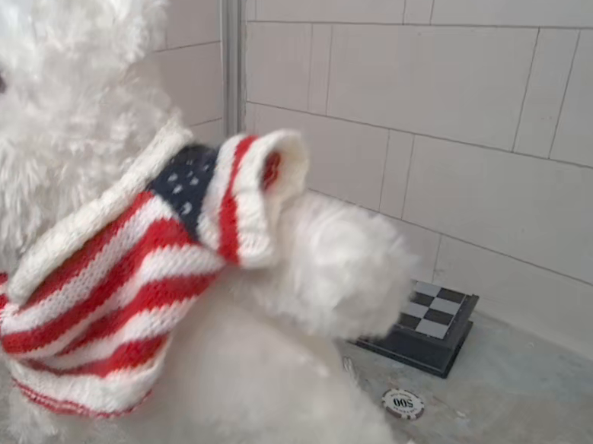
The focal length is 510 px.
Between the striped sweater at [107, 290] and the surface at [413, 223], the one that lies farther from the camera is the surface at [413, 223].
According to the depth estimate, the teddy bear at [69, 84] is 7 inches from the camera.
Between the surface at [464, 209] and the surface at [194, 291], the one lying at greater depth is the surface at [464, 209].
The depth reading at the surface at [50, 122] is 7 inches.
